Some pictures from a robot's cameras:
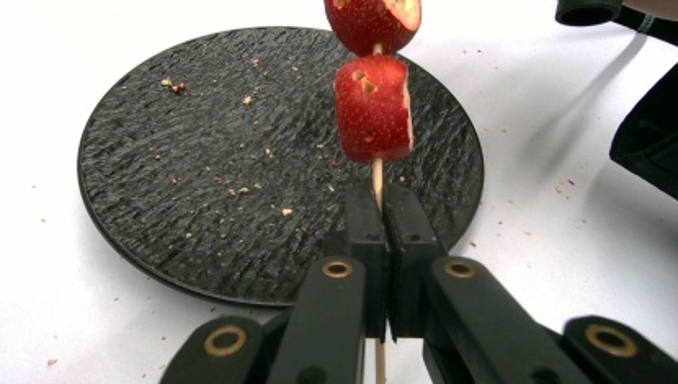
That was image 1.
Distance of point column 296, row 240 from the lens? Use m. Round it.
0.16 m
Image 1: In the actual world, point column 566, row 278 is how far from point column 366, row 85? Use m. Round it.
0.16 m
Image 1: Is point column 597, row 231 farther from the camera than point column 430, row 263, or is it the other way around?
point column 597, row 231
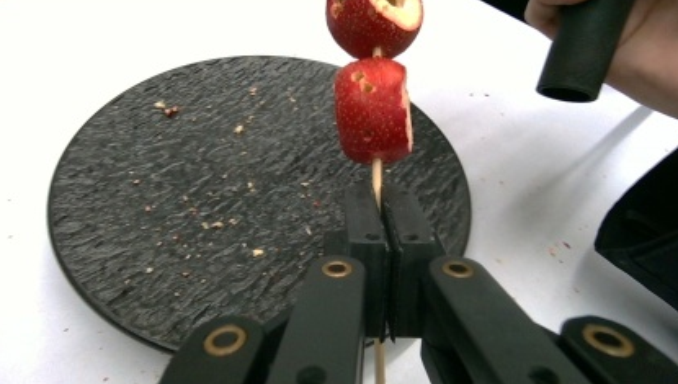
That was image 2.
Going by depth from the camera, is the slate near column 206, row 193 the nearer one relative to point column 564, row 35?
no
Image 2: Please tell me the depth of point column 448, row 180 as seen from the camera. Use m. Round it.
0.20 m
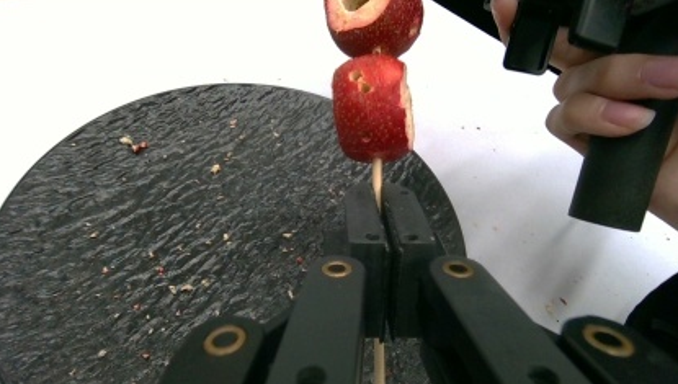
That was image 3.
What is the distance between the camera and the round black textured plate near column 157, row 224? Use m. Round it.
0.17 m
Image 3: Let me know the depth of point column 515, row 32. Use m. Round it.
0.15 m
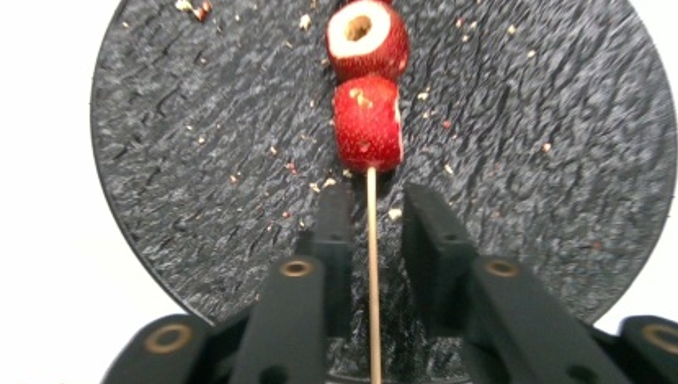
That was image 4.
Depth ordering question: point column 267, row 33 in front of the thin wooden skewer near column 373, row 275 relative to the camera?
no
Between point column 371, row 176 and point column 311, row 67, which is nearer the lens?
point column 371, row 176
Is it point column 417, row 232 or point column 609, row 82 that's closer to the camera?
point column 417, row 232
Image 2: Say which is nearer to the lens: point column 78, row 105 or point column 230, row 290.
point column 230, row 290
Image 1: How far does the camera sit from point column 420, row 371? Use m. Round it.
0.14 m
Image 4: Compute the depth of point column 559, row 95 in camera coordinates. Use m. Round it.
0.14 m
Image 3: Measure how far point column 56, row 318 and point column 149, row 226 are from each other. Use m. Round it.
0.05 m
